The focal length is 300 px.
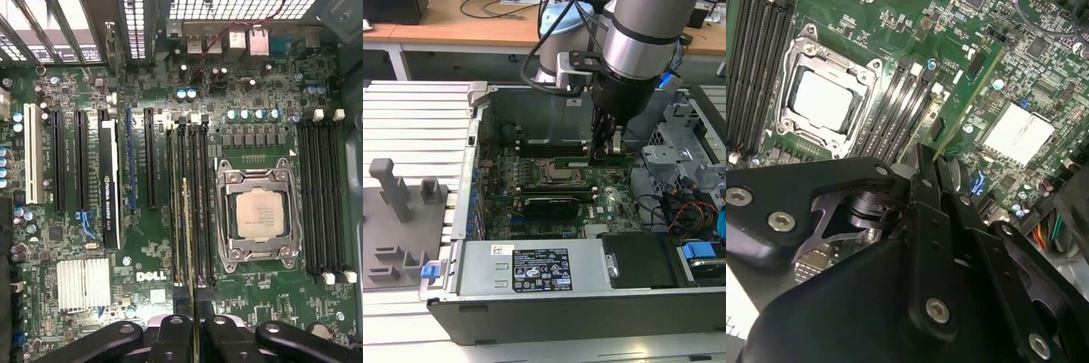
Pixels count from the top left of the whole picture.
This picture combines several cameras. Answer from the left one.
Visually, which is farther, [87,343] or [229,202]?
[229,202]

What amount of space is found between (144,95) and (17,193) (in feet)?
0.463

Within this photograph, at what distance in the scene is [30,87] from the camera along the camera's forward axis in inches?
10.47

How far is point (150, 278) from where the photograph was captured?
26.6 centimetres

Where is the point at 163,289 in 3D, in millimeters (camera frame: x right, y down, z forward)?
(-17, 97, 267)

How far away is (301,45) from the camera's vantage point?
0.277 meters

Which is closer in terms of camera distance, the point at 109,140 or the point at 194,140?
the point at 109,140

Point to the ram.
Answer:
(186,227)

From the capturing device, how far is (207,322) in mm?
115

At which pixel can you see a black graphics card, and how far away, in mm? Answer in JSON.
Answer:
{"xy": [110, 182], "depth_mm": 199}

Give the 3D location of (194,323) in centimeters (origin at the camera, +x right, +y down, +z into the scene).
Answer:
(0.5, 5.7, 11.9)

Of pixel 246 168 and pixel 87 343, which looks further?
pixel 246 168

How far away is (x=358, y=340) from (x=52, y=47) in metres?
0.374

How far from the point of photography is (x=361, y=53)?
0.258 m

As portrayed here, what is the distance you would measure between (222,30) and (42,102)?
6.57 inches

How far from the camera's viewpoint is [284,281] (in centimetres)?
27.7

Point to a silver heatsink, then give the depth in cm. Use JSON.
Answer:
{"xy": [85, 284], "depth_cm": 25.2}

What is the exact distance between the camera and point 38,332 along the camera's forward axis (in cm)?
25.4

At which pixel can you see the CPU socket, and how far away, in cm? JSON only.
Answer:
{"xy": [258, 215], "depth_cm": 27.1}

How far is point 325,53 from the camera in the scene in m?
0.296

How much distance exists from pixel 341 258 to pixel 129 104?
24.3cm
